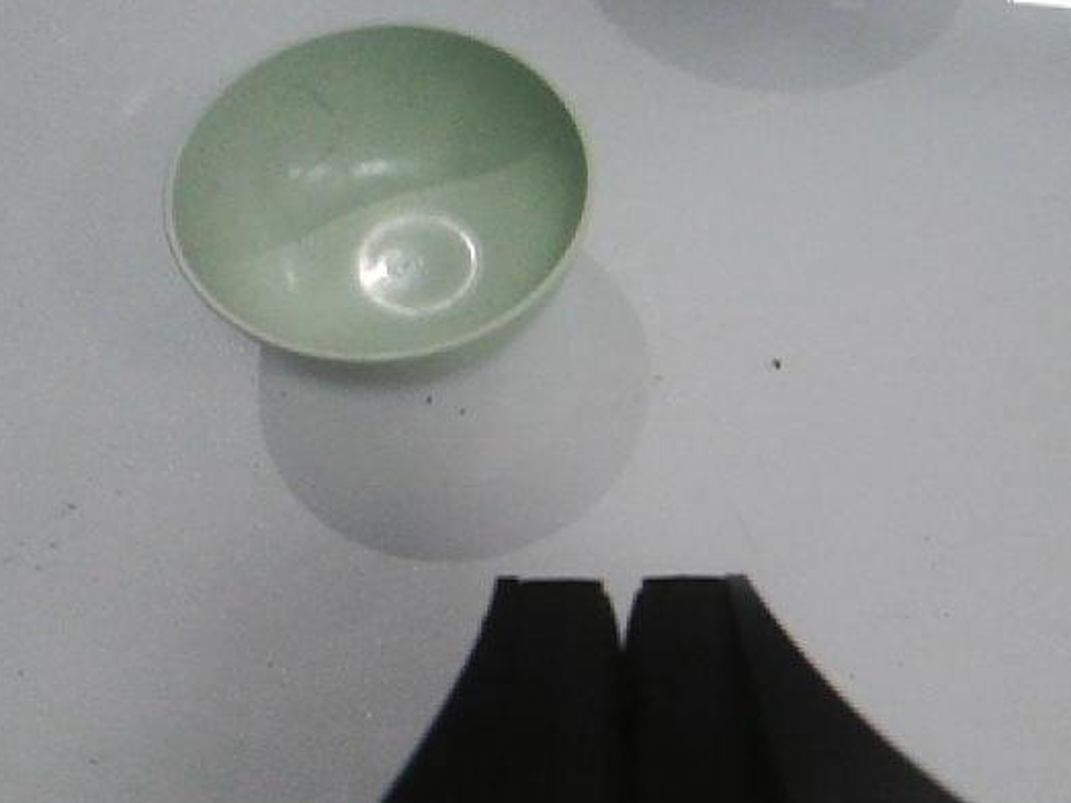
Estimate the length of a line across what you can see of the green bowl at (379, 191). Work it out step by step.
Actual size ≈ 13.5 cm
Opposite edges: (168, 194), (586, 194)
Size in the image = 586 - 168 = 418 px
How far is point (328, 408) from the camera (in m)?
0.357
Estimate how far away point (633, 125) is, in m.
0.420
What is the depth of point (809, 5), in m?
0.453
